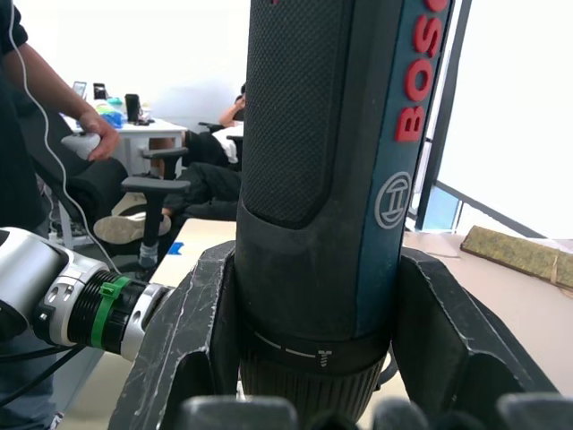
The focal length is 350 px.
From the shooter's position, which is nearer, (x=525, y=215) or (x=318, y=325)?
(x=318, y=325)

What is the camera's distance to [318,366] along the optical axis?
7.4cm

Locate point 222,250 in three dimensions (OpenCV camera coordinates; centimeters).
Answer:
(-1.6, 0.9, 8.5)

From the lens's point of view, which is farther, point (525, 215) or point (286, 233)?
point (525, 215)

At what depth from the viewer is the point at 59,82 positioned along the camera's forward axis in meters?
0.726

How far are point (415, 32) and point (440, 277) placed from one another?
0.045 m

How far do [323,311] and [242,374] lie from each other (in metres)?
0.037

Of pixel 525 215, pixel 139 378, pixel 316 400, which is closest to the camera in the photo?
pixel 139 378

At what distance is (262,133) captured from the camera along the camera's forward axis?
0.208ft

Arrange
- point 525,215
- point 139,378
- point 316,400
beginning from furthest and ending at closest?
point 525,215, point 316,400, point 139,378

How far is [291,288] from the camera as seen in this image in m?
0.068

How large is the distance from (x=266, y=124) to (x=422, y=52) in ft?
0.094

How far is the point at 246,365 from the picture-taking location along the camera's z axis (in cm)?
8.5

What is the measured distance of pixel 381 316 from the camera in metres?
0.075

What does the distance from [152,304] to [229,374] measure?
0.702 feet

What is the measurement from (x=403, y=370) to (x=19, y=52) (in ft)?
2.825

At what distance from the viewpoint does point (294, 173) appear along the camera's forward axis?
0.062m

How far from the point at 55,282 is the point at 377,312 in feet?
0.881

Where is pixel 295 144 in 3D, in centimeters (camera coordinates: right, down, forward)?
(0.1, -1.2, 6.0)

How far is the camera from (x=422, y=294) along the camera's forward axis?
0.070m

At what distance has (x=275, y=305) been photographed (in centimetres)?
7.1

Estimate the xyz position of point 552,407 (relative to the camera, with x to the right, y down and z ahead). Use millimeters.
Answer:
(37, 27, 49)
